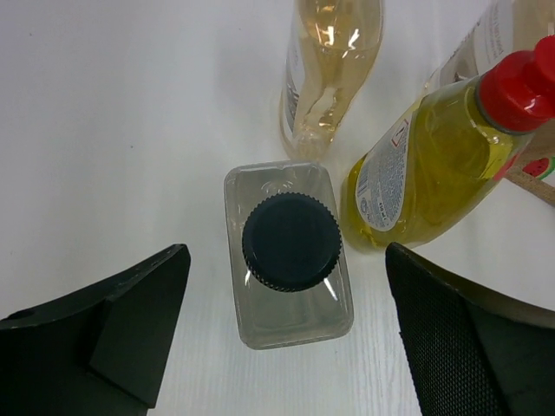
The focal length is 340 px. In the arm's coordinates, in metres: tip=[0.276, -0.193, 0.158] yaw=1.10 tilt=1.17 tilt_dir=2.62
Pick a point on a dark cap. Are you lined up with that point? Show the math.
Dark cap: at (291, 237)
Where the gripper would land if lowered straight down: (284, 251)
Gap right in the picture ~ -0.001 m
Gap up in the picture ~ 0.000 m
Picture right, in the arm's axes = (cos(yaw), sin(yaw)) = (cos(1.10), sin(1.10)) = (0.454, 0.891)
Picture up, in the arm's axes = (-sin(yaw), cos(yaw)) = (-0.891, 0.454)
Move = gap right * picture right + gap up * picture up = -0.001 * (0.454, 0.891) + 0.000 * (-0.891, 0.454) = (0.000, -0.001) m
Goal = tip + move = (0.276, -0.193) + (0.000, -0.001) = (0.276, -0.194) m
Length of the move = sqrt(0.000**2 + (-0.001)**2) = 0.001 m
Lined up (within 0.02 m)? 0.001 < 0.02, so yes
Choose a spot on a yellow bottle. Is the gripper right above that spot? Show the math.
Yellow bottle: at (442, 158)
Where the gripper would land if lowered straight down: (284, 251)
Gap right in the picture ~ 0.077 m
Gap up in the picture ~ 0.046 m
Picture right, in the arm's axes = (cos(yaw), sin(yaw)) = (cos(1.10), sin(1.10)) = (0.454, 0.891)
Picture up, in the arm's axes = (-sin(yaw), cos(yaw)) = (-0.891, 0.454)
Move = gap right * picture right + gap up * picture up = 0.077 * (0.454, 0.891) + 0.046 * (-0.891, 0.454) = (-0.006, 0.089) m
Goal = tip + move = (0.276, -0.193) + (-0.006, 0.089) = (0.270, -0.104) m
Length of the move = sqrt((-0.006)**2 + 0.089**2) = 0.089 m
Lined up (within 0.02 m)? 0.089 >= 0.02, so no
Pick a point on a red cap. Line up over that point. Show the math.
Red cap: at (517, 90)
Where the gripper would land if lowered straight down: (284, 251)
Gap right in the picture ~ 0.083 m
Gap up in the picture ~ 0.053 m
Picture right, in the arm's axes = (cos(yaw), sin(yaw)) = (cos(1.10), sin(1.10)) = (0.454, 0.891)
Picture up, in the arm's axes = (-sin(yaw), cos(yaw)) = (-0.891, 0.454)
Move = gap right * picture right + gap up * picture up = 0.083 * (0.454, 0.891) + 0.053 * (-0.891, 0.454) = (-0.010, 0.098) m
Goal = tip + move = (0.276, -0.193) + (-0.010, 0.098) = (0.266, -0.095) m
Length of the move = sqrt((-0.010)**2 + 0.098**2) = 0.099 m
Lined up before moving (within 0.02 m)? 0.099 >= 0.02, so no
